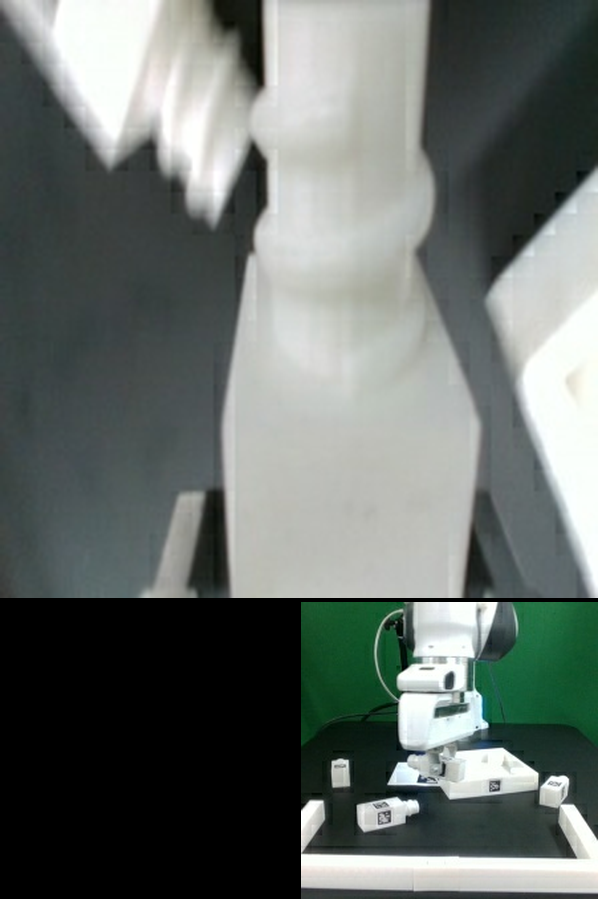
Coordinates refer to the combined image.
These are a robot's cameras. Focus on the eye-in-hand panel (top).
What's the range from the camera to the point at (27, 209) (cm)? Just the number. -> 14.9
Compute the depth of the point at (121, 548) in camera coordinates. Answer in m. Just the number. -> 0.177
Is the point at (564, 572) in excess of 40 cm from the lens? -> no
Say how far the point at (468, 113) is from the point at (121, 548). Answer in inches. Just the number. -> 6.4
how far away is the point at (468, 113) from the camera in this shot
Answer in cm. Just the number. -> 12.5
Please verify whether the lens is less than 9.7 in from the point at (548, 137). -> yes
